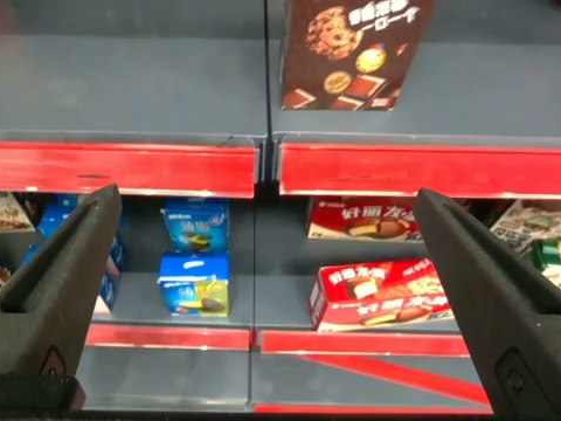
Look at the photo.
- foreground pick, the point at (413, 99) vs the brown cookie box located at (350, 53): brown cookie box located at (350, 53)
